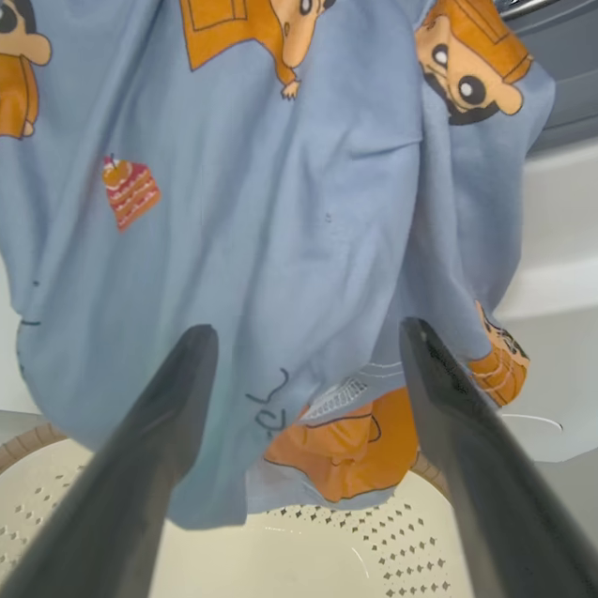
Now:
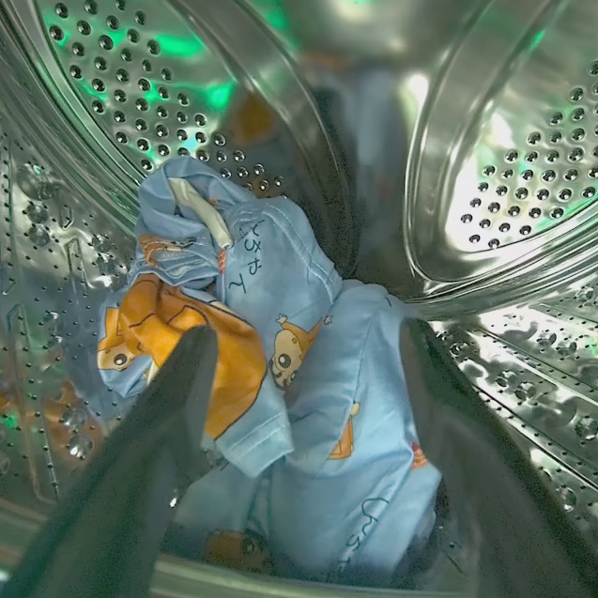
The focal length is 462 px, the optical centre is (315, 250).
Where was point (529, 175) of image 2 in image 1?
out of view
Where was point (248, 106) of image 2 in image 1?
out of view
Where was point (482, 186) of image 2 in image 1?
out of view
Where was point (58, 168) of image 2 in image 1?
out of view
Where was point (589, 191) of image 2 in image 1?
out of view
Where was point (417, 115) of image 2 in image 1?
out of view
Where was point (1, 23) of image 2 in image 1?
out of view
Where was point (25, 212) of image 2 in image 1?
out of view
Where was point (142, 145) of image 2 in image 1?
out of view
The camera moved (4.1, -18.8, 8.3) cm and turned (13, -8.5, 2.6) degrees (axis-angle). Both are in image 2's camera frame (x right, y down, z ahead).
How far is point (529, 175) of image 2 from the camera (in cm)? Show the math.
Same point in image 1: out of view, so can't triangulate
Depth by eye ≈ 33.9 cm
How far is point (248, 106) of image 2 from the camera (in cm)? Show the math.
Same point in image 1: out of view, so can't triangulate
Depth by eye ≈ 32.9 cm
